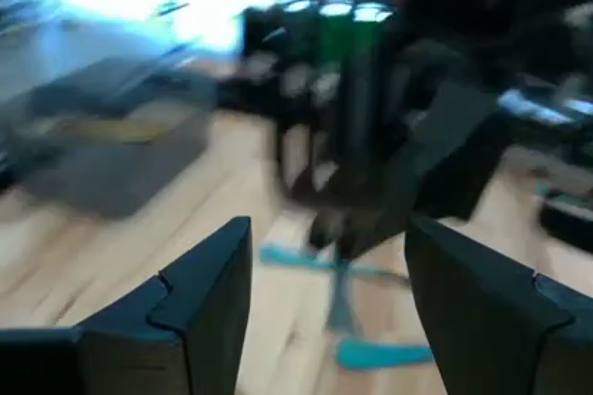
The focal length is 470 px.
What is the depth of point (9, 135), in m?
0.39
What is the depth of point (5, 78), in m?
2.76
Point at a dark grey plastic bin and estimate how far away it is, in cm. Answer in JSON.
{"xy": [99, 174], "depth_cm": 38.2}
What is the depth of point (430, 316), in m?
0.09
